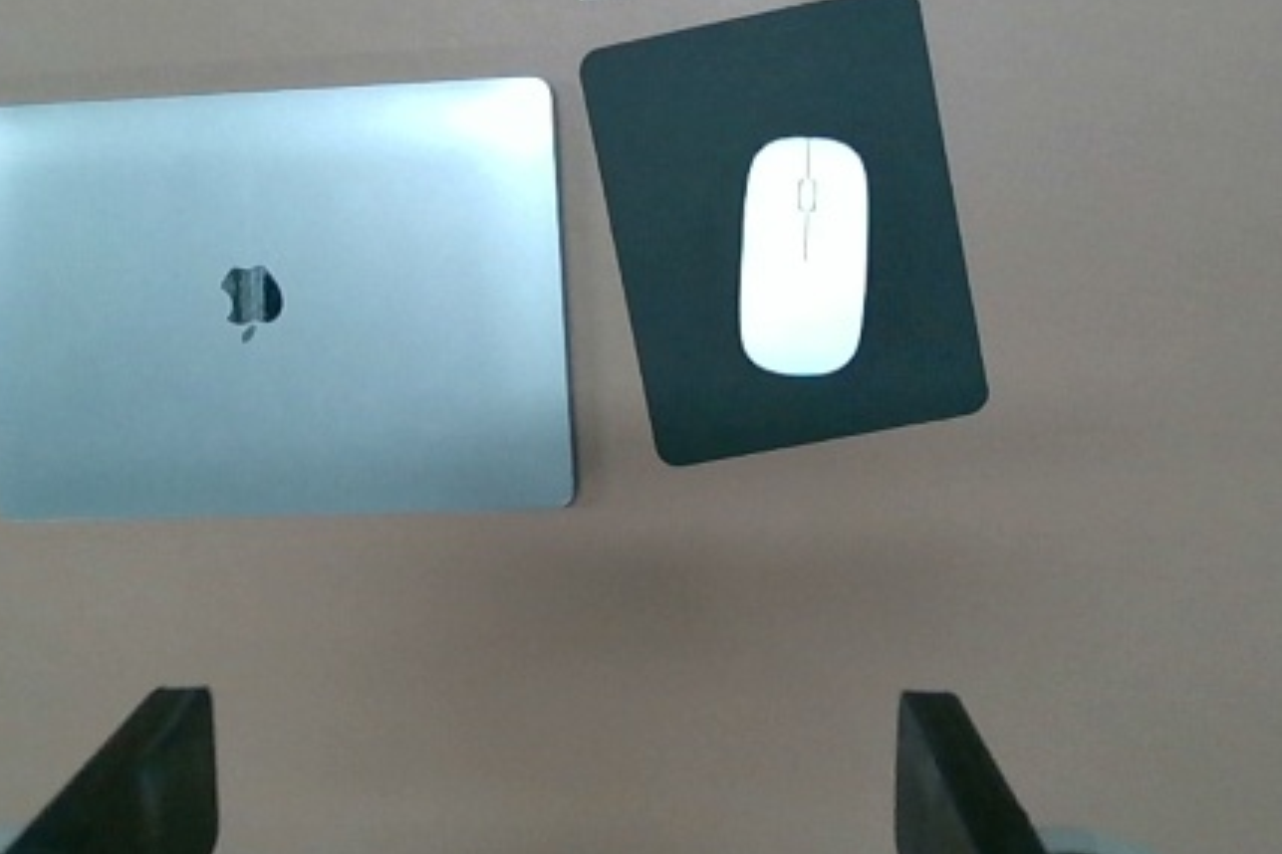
Let me know whether the white mouse at (805, 216) exceeds 4 in in width. -> No.
Estimate the physical length of the white mouse at (805, 216) from the picture. Give it in inches. Digits only. -> 4.4
Camera-to-white mouse at (805, 216) range, in inches? Digits only. -> 21.8
